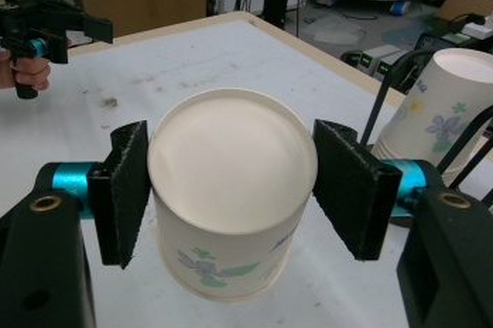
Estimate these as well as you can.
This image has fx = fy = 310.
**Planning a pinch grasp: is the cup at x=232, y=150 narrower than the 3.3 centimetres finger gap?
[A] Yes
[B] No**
[B]

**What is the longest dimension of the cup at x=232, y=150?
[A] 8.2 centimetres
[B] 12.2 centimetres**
[A]

